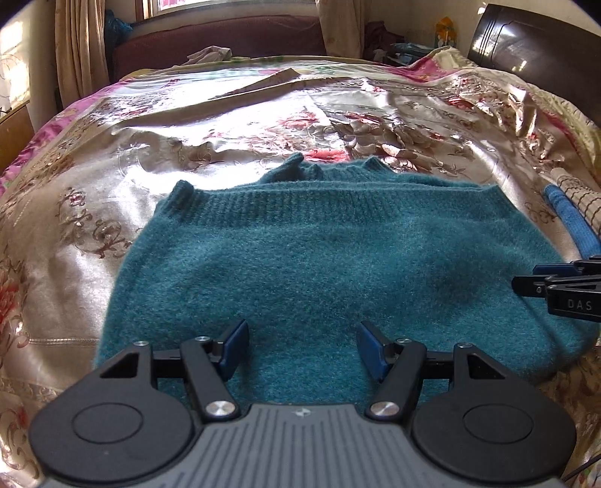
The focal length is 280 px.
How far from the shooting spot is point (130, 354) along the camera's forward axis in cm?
7.9

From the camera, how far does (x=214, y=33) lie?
1.40 meters

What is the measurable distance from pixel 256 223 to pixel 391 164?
0.24 meters

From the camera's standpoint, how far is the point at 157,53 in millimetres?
1385

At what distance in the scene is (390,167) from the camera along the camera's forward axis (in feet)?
1.21

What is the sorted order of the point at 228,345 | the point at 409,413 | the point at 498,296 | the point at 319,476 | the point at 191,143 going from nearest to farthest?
the point at 319,476 < the point at 409,413 < the point at 228,345 < the point at 498,296 < the point at 191,143

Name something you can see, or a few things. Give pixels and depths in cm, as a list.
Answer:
- floral satin bedspread [233,124]: 43.9 cm
- teal knitted sweater [331,263]: 20.5 cm

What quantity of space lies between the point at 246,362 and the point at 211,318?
34 mm

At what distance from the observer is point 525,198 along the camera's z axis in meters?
0.32

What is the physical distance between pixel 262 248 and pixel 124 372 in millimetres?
149

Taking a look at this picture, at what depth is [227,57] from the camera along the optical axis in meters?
1.29

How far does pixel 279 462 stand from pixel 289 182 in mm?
258

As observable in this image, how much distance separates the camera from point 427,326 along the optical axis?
0.565 feet

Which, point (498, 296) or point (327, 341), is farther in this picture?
point (498, 296)

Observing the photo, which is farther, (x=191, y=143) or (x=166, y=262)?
(x=191, y=143)

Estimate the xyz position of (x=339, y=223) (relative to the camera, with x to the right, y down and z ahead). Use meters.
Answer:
(0.031, -0.032, 0.236)

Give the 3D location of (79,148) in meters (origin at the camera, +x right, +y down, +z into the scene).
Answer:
(-0.425, -0.215, 0.375)

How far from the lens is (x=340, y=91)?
2.072 feet
